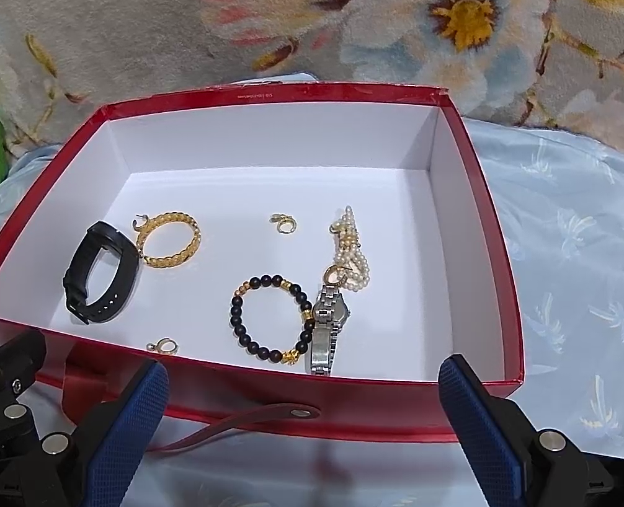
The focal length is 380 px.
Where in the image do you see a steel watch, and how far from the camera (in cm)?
(327, 330), 23.9 cm

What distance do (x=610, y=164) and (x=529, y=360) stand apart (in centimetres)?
28.1

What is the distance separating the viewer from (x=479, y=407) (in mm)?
83

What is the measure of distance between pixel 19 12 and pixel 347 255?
461 mm

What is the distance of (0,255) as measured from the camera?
0.211 metres

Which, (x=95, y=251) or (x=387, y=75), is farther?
(x=387, y=75)

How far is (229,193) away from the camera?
34.8 cm

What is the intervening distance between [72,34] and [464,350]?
487 mm

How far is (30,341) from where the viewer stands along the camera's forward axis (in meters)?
0.123

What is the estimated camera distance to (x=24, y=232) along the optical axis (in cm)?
23.6

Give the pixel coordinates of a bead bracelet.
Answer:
(270,318)

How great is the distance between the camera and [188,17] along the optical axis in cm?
32.2

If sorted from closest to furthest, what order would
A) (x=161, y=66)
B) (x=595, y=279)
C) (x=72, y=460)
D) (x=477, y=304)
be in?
(x=72, y=460)
(x=477, y=304)
(x=595, y=279)
(x=161, y=66)

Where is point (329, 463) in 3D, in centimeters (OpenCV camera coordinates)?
(1.0, 12.0, 19.6)

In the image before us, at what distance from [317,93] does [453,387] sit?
0.269m

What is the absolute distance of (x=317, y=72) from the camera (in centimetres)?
37.7

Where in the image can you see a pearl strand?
(351, 254)

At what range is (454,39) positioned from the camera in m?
0.319

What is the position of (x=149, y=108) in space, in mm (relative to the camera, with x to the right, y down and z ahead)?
(-153, -138, 322)
